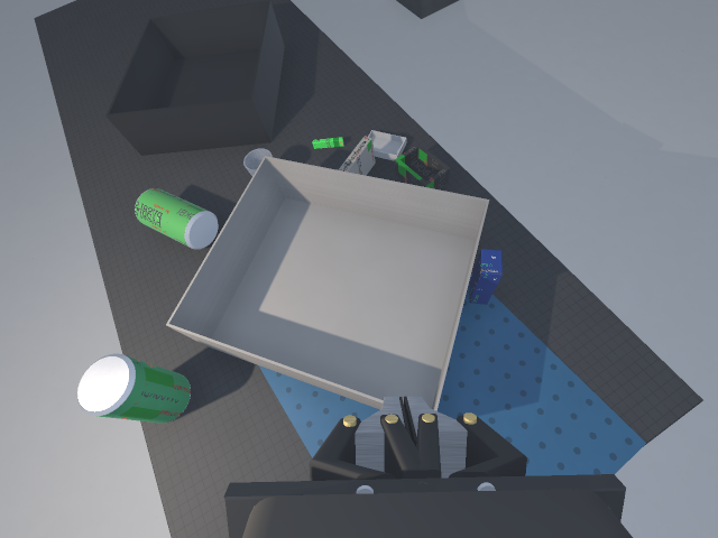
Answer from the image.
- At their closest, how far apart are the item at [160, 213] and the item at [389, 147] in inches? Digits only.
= 10.9
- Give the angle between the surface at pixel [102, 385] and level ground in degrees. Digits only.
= 0
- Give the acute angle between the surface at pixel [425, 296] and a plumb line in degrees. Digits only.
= 90
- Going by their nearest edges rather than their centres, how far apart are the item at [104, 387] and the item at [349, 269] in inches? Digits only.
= 1.9
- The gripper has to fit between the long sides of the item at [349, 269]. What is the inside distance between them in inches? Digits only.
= 10.7
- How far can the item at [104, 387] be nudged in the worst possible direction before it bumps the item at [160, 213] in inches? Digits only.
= 7.4
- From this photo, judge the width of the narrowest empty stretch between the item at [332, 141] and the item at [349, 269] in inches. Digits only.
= 4.6
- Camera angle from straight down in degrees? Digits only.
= 27
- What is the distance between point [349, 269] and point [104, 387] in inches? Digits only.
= 13.0
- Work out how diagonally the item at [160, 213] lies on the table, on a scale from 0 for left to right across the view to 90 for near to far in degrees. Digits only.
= 29
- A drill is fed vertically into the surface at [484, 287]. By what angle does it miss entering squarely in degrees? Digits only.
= 90
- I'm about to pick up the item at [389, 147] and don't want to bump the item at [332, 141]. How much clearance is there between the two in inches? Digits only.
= 1.6
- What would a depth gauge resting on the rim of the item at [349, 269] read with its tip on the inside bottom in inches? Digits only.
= 3.8
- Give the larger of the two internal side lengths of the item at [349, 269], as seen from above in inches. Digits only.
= 12.7
